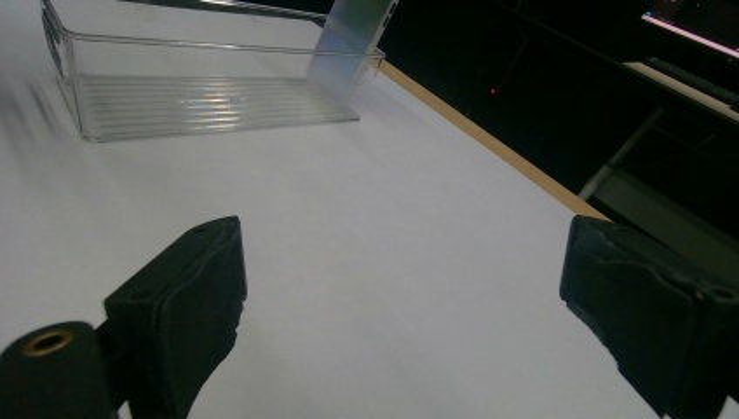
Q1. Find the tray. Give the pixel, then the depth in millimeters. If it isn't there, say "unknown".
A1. (210,100), 339 millimetres

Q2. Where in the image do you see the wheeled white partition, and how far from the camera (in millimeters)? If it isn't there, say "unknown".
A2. unknown

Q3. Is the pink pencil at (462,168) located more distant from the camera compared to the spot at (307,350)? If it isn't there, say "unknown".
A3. unknown

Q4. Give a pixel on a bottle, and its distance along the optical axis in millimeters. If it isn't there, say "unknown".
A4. unknown

